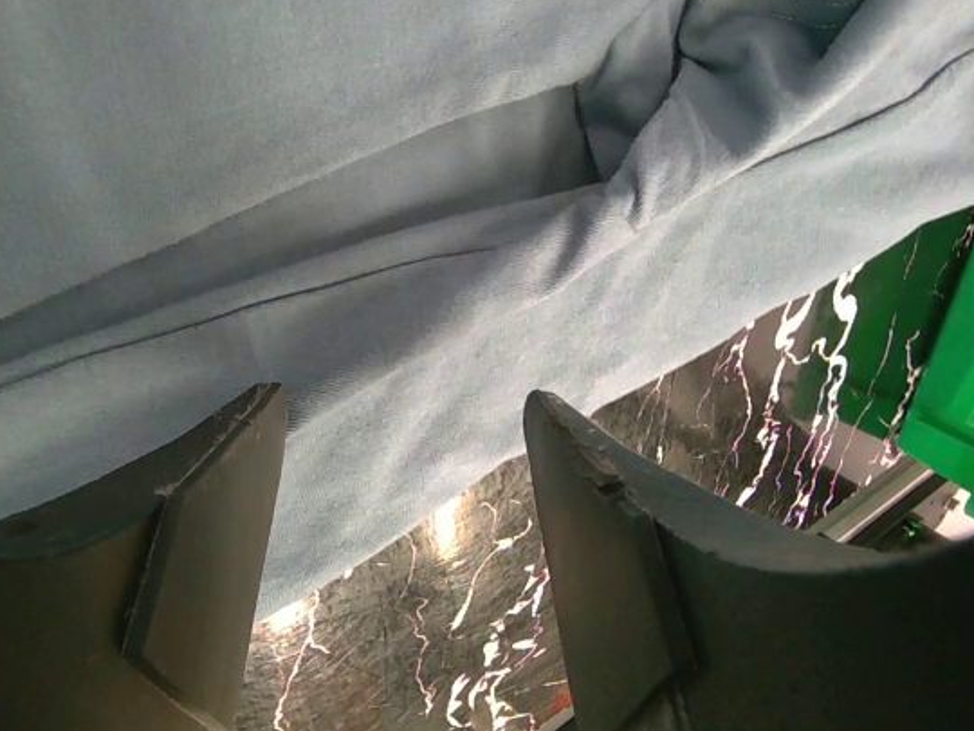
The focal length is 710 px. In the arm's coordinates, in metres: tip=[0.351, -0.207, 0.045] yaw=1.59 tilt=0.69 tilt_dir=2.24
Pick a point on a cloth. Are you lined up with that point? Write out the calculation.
Cloth: pixel (184, 141)
Where the gripper would land if lowered vertically: (379, 383)
Gap right in the picture ≈ -0.030 m
Gap up in the picture ≈ 0.054 m
Picture right, in the arm's axes = (cos(yaw), sin(yaw)) = (cos(1.59), sin(1.59)) = (-0.019, 1.000)
Picture up, in the arm's axes = (-sin(yaw), cos(yaw)) = (-1.000, -0.019)
Move = gap right × picture right + gap up × picture up = -0.030 × (-0.019, 1.000) + 0.054 × (-1.000, -0.019) = (-0.053, -0.031) m
New position = tip + move = (0.351, -0.207) + (-0.053, -0.031) = (0.298, -0.238) m
Length of the move = √((-0.053)² + (-0.031)²) = 0.061 m
Lined up (within 0.02 m)? 0.061 ≥ 0.02, so no
